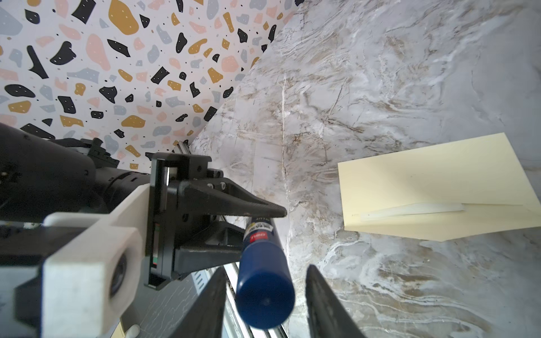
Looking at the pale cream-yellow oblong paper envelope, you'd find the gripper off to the left in this shot.
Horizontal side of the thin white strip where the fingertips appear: left
